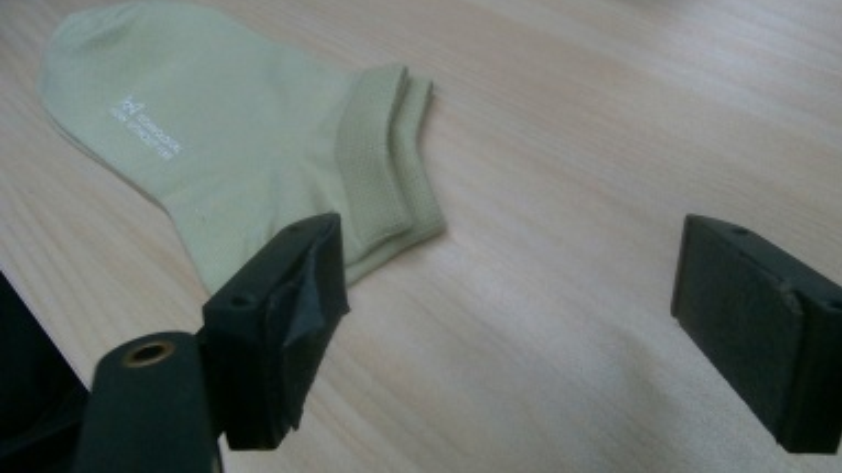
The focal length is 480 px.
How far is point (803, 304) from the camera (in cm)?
6.6
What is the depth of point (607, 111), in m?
0.168
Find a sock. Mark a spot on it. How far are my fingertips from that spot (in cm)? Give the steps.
Where the fingertips would meet: at (503, 236), depth: about 11.2 cm
Sock: at (260, 137), depth: about 17.6 cm
Forward = object depth - fingertip depth = 17.6 - 11.2 = 6.4 cm
Right of the fingertips: about -8.4 cm
Down from the fingertips: about -3.3 cm
Straight-line distance = sqrt(forward^2 + right^2 + down^2) = sqrt(6.4^2 + (-8.4)^2 + (-3.3)^2) = 11.1 cm
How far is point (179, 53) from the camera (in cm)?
20.8
